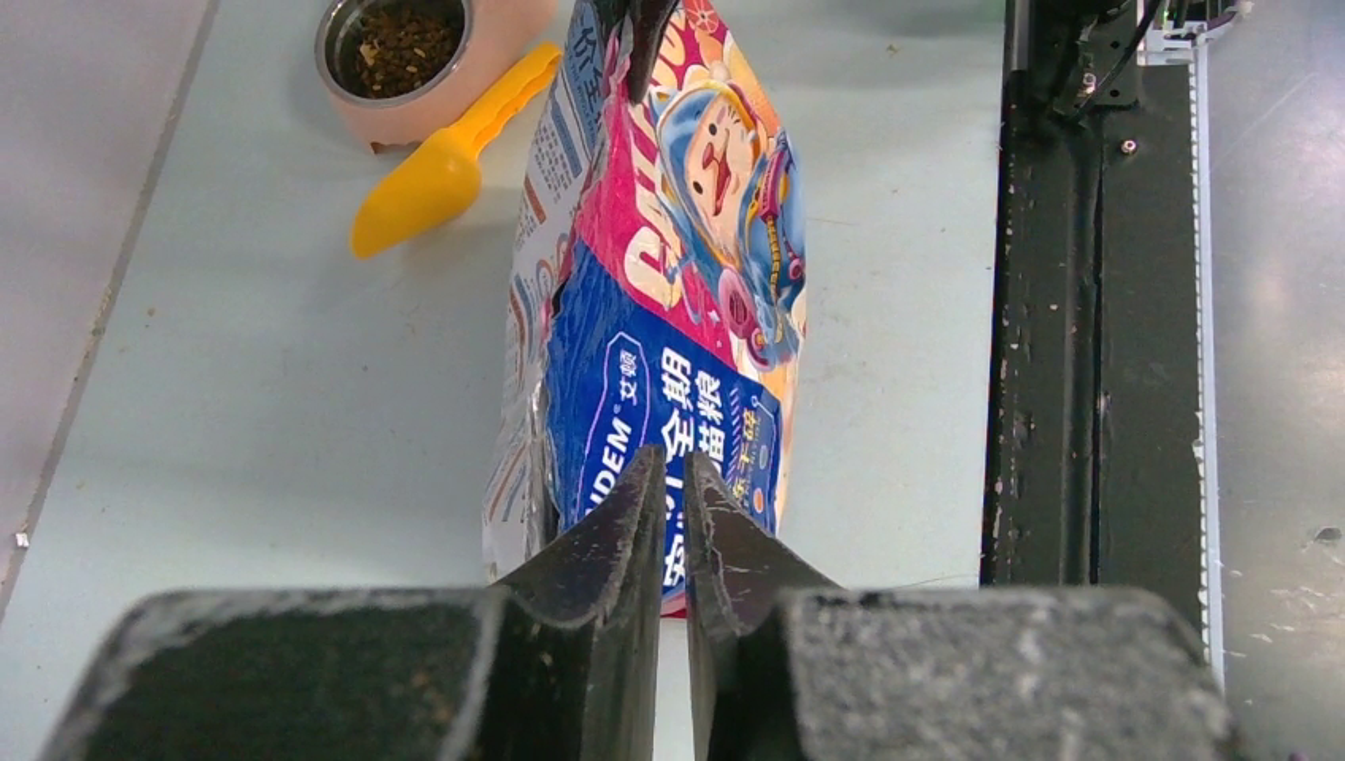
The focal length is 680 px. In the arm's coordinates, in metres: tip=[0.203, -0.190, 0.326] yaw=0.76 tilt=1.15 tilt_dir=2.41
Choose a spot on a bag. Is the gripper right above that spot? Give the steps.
Bag: at (655, 289)
Spot straight below the gripper: (751, 529)
Error right in the picture ≈ -0.015 m
Error up in the picture ≈ 0.067 m
Picture right, in the arm's axes = (cos(yaw), sin(yaw)) = (cos(0.76), sin(0.76)) = (0.725, 0.689)
Picture up, in the arm's axes = (-sin(yaw), cos(yaw)) = (-0.689, 0.725)
Move = error right * picture right + error up * picture up = -0.015 * (0.725, 0.689) + 0.067 * (-0.689, 0.725) = (-0.057, 0.038) m
New position = tip + move = (0.203, -0.190) + (-0.057, 0.038) = (0.146, -0.152) m
Distance to move = sqrt((-0.057)^2 + 0.038^2) = 0.069 m
Lined up (within 0.02 m)? 0.069 >= 0.02, so no
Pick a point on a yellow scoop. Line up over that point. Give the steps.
Yellow scoop: at (427, 191)
Spot straight below the gripper: (751, 529)
Error right in the picture ≈ -0.228 m
Error up in the picture ≈ 0.245 m
Picture right, in the arm's axes = (cos(yaw), sin(yaw)) = (cos(0.76), sin(0.76)) = (0.725, 0.689)
Picture up, in the arm's axes = (-sin(yaw), cos(yaw)) = (-0.689, 0.725)
Move = error right * picture right + error up * picture up = -0.228 * (0.725, 0.689) + 0.245 * (-0.689, 0.725) = (-0.334, 0.021) m
New position = tip + move = (0.203, -0.190) + (-0.334, 0.021) = (-0.131, -0.169) m
Distance to move = sqrt((-0.334)^2 + 0.021^2) = 0.335 m
Lined up to begin with (within 0.02 m)? 0.335 >= 0.02, so no
